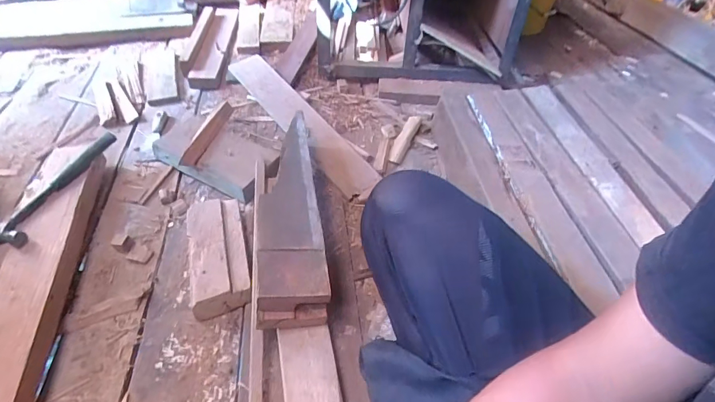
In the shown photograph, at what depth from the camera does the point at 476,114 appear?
39.72 inches

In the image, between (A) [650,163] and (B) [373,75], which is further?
(B) [373,75]

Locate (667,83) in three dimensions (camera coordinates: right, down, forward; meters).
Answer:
(1.064, -0.404, 1.376)

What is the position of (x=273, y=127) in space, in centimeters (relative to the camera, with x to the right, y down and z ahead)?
(-23.3, -20.3, 111.5)

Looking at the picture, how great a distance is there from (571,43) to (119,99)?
1.650 meters

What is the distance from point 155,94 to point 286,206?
73.5 centimetres

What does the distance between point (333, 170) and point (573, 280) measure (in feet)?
1.845

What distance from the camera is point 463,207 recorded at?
46.2 centimetres

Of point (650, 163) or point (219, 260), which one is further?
point (650, 163)

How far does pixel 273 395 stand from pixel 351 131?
70.0 cm

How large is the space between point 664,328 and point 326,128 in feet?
2.938

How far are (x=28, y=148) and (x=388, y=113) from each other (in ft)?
3.102

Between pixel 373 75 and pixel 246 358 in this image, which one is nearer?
pixel 246 358

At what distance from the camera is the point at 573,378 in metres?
0.315

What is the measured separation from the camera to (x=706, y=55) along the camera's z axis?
134.2cm

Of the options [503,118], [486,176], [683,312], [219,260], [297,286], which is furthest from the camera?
[503,118]

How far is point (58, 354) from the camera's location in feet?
2.200

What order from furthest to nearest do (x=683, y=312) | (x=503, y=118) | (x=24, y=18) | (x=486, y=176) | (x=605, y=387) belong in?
(x=24, y=18) → (x=503, y=118) → (x=486, y=176) → (x=605, y=387) → (x=683, y=312)

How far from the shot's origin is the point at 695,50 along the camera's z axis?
4.649 feet

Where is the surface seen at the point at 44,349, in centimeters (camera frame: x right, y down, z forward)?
(-48.9, 23.3, 62.8)

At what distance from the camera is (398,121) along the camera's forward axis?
115.1cm

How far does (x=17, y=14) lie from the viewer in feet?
4.708

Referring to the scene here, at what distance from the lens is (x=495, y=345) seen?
1.301ft
